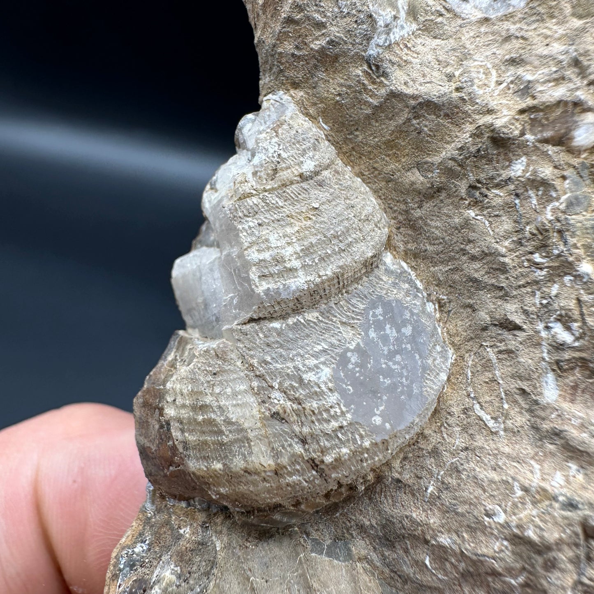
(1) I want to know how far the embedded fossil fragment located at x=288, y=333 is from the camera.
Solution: That's 80 millimetres.
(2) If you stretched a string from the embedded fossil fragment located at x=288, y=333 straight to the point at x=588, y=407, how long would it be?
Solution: roughly 36 millimetres
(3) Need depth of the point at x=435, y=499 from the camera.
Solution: 82 millimetres, roughly.
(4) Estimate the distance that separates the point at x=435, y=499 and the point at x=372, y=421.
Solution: Looks like 14 millimetres.
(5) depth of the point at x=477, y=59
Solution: 83 millimetres from the camera.
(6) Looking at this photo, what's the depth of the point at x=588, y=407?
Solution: 79 millimetres or so.
